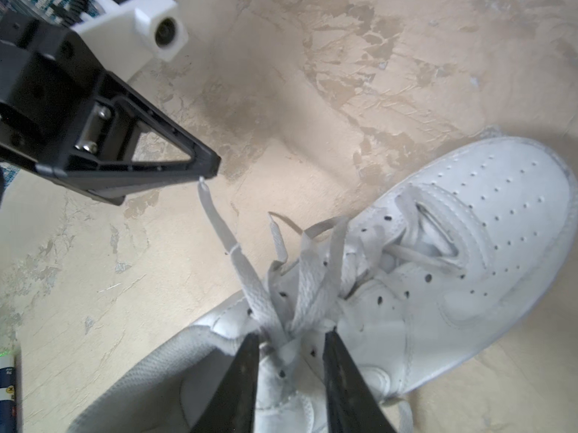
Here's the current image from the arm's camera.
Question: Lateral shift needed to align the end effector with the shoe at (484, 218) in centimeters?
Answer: 9.6 centimeters to the right

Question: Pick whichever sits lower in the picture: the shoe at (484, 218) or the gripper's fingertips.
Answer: The gripper's fingertips

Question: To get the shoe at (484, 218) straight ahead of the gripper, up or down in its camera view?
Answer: Up

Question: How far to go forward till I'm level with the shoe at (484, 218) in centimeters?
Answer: 4.4 centimeters

